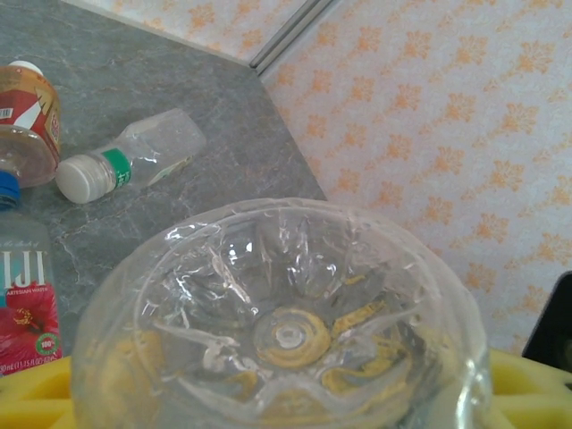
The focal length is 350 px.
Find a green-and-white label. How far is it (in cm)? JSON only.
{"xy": [118, 160], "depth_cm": 31.9}
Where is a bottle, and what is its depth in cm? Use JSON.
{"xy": [157, 145], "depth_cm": 35.3}
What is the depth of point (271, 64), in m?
0.795
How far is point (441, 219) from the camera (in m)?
0.652
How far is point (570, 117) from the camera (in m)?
0.534
